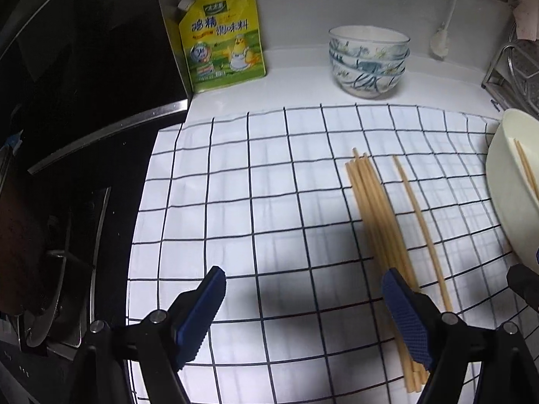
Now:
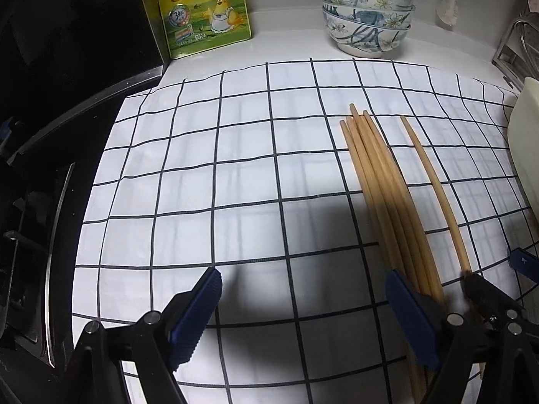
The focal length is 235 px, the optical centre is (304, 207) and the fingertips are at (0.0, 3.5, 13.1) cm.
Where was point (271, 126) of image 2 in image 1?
[292, 168]
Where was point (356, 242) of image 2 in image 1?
[358, 257]
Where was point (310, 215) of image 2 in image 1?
[325, 238]
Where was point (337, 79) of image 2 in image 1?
[342, 124]
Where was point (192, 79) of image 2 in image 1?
[220, 119]
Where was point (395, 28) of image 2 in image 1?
[391, 74]
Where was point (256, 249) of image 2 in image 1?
[287, 263]
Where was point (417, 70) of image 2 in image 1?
[408, 110]
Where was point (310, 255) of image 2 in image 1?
[325, 267]
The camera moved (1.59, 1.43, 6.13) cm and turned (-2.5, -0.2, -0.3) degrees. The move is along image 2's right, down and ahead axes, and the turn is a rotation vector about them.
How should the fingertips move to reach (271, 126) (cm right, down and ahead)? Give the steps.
Match in image 1: (292, 168)
Lens distortion: too large to triangulate
Depth ≈ 18.6 cm
Right of the camera ≈ -2.7 cm
Down from the camera ≈ -6.7 cm
From the fingertips = (right, down, depth) - fingertips = (-2.7, -6.7, 18.6) - (0.0, 3.5, 13.1) = (-2.7, -10.2, 5.5) cm
Would the fingertips close on that exact spot? no
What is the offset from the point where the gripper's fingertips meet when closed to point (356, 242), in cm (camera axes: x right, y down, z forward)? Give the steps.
Match in image 1: (358, 257)
Lens distortion: small
Without the rotation = (358, 257) rotated by (2.5, 0.2, 0.3) degrees = (358, 247)
Shift in y = 247 - 242 = 5 px, too small to triangulate
Depth ≈ 14.6 cm
Right of the camera ≈ 3.4 cm
Down from the camera ≈ 2.2 cm
From the fingertips = (right, down, depth) - fingertips = (3.4, 2.2, 14.6) - (0.0, 3.5, 13.1) = (3.4, -1.3, 1.5) cm
Would the fingertips close on that exact spot? no
